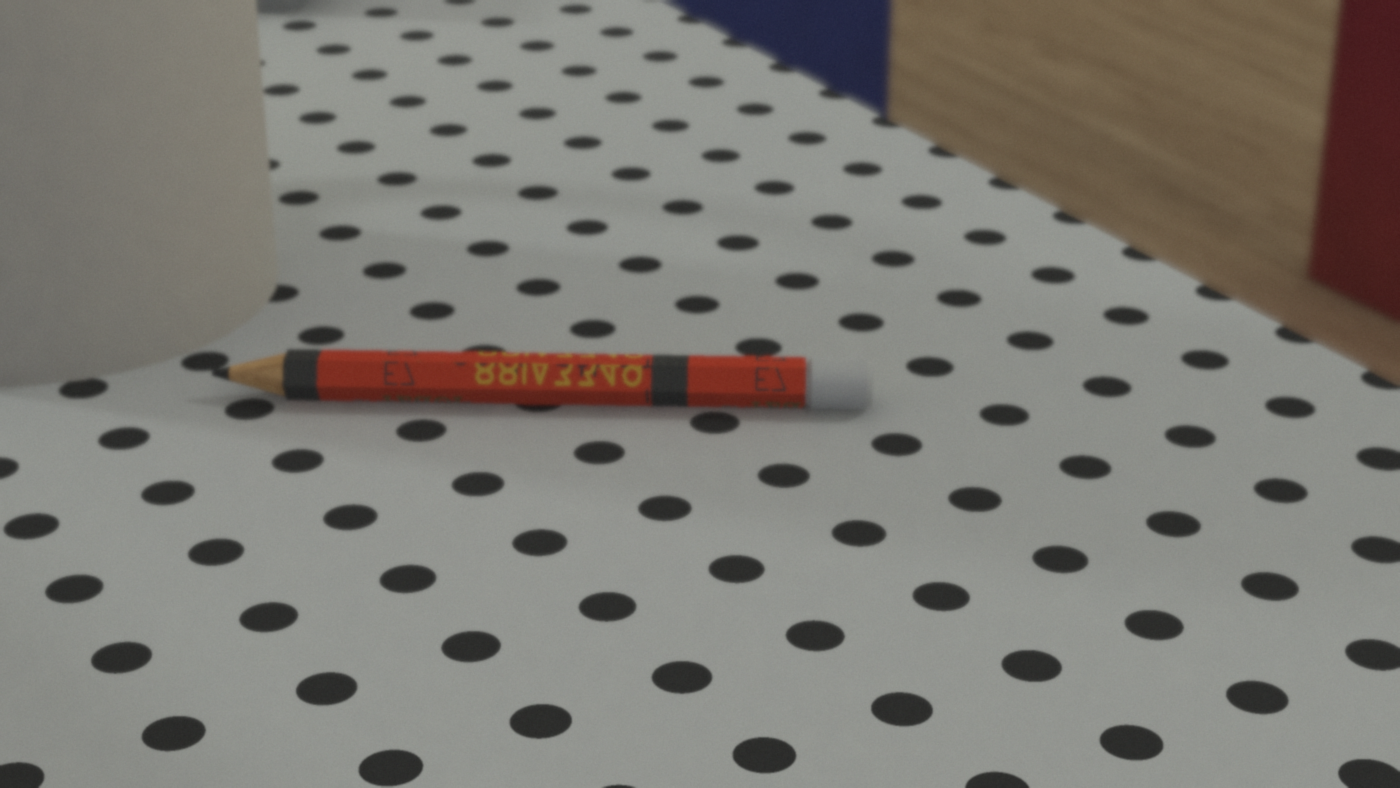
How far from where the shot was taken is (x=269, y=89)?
0.55m

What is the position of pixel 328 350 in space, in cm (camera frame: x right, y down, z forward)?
(-6.2, -0.7, 40.8)

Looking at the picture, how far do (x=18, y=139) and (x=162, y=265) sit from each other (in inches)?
1.33

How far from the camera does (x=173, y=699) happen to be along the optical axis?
328mm

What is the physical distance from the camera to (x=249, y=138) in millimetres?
429

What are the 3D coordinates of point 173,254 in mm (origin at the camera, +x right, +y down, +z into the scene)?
(-89, -24, 417)

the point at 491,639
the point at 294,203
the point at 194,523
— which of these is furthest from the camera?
the point at 294,203

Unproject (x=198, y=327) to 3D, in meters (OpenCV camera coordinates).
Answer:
(-0.087, -0.012, 0.426)

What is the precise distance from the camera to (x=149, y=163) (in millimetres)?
408

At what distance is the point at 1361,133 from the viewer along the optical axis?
7.532 feet

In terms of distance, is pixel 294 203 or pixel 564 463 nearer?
pixel 564 463

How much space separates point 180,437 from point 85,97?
0.187 ft

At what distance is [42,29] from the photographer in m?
0.39

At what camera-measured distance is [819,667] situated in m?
0.34

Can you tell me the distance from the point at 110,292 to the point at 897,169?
0.562 feet

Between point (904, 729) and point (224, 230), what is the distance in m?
0.17

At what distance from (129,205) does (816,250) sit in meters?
0.13

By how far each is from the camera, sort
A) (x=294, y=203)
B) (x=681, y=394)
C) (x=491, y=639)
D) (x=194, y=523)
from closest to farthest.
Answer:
1. (x=491, y=639)
2. (x=194, y=523)
3. (x=681, y=394)
4. (x=294, y=203)

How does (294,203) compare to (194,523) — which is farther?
(294,203)

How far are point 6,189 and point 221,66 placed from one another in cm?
4.2

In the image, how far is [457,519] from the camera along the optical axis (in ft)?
1.22

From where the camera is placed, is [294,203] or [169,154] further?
[294,203]

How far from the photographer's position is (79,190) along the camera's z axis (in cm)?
40.2
